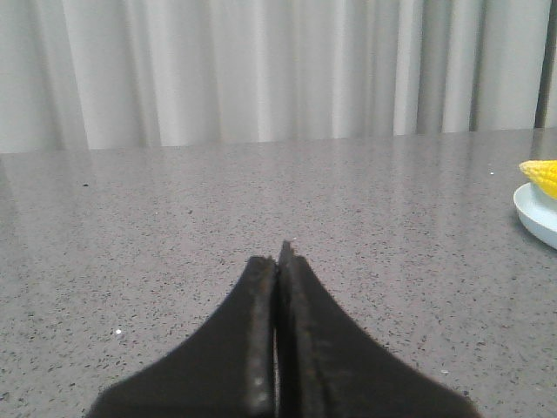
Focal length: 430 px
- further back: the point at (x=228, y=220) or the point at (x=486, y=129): The point at (x=486, y=129)
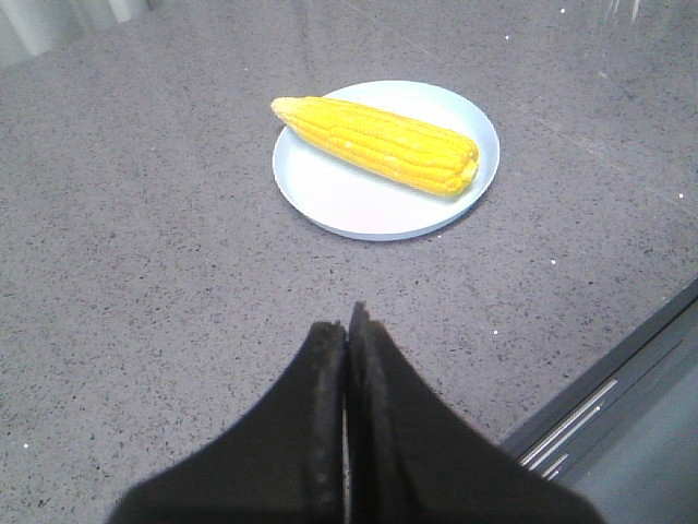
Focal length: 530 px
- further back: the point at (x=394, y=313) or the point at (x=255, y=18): The point at (x=255, y=18)
